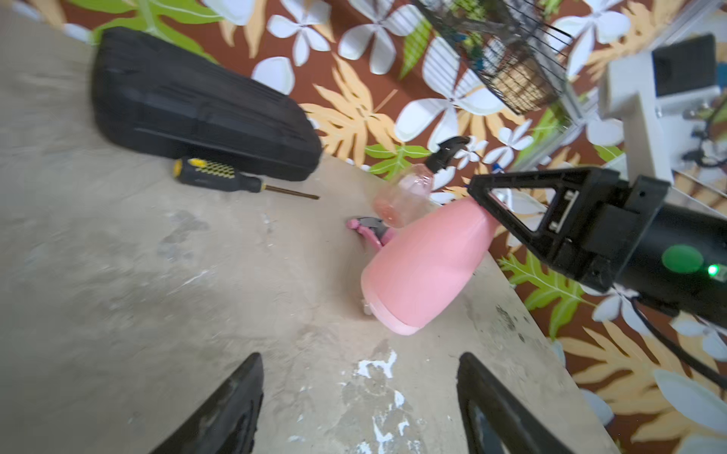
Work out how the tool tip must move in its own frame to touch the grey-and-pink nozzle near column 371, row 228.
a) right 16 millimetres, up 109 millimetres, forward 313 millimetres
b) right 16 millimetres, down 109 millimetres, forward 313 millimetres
b
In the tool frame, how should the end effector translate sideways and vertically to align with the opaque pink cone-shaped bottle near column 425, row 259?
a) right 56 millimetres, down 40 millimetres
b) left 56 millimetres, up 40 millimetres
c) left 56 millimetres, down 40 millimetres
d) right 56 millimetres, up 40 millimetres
a
